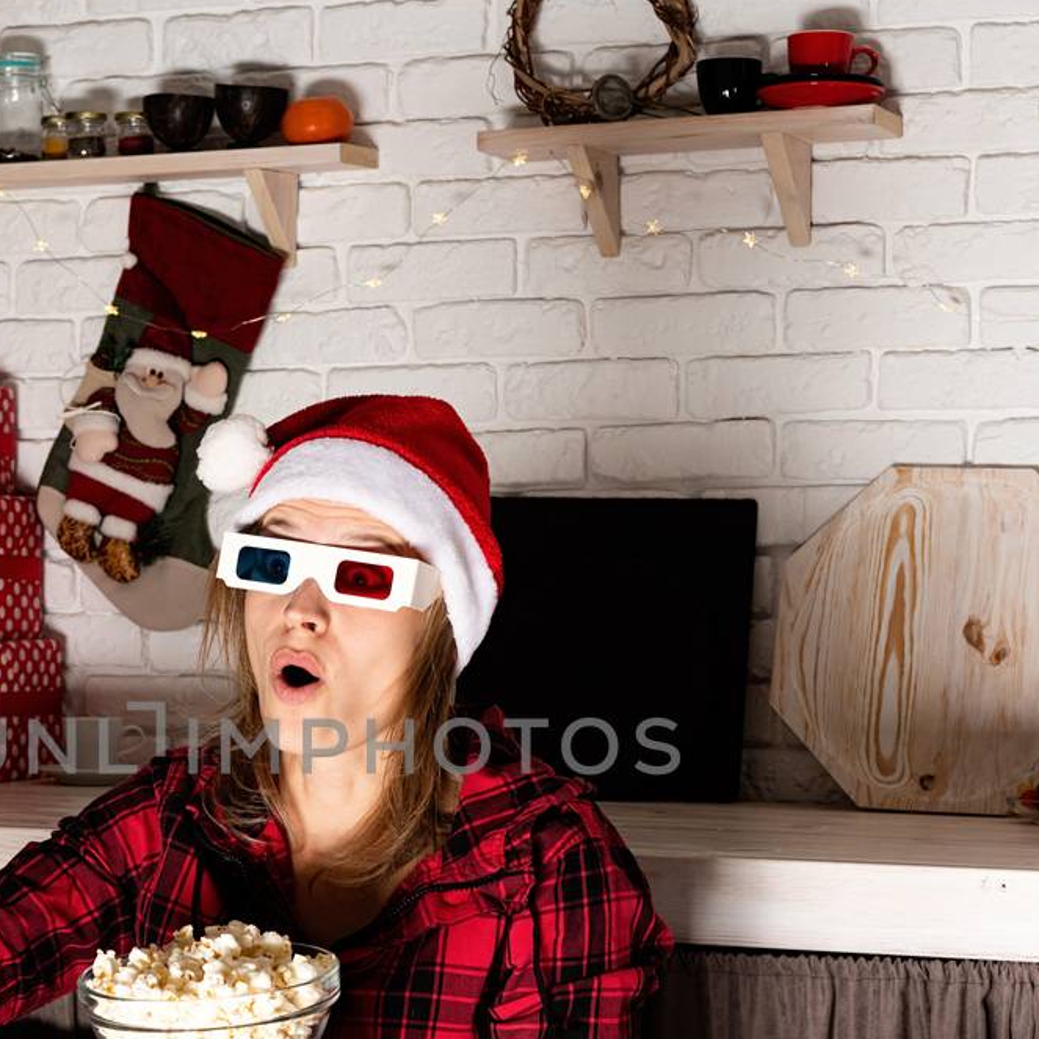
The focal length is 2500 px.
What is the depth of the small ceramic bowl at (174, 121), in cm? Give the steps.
Edges: (142, 115), (214, 115)
Physical span ≈ 8.7 cm
Apparent span = 214 - 142 = 72 px
Distance from the camera = focal length · physical span / apparent span = 2500 · 8.7 / 72 = 302.1 cm
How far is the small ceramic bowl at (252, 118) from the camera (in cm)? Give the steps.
Edges: (213, 104), (289, 104)
Physical span ≈ 9.1 cm
Apparent span = 289 - 213 = 76 px
Distance from the camera = focal length · physical span / apparent span = 2500 · 9.1 / 76 = 299.3 cm
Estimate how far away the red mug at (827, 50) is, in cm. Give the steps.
Edges: (786, 52), (880, 55)
Physical span ≈ 10.3 cm
Apparent span = √((880 - 786)² + (55 - 52)²) = 94 px
Distance from the camera = focal length · physical span / apparent span = 2500 · 10.3 / 94 = 273.9 cm
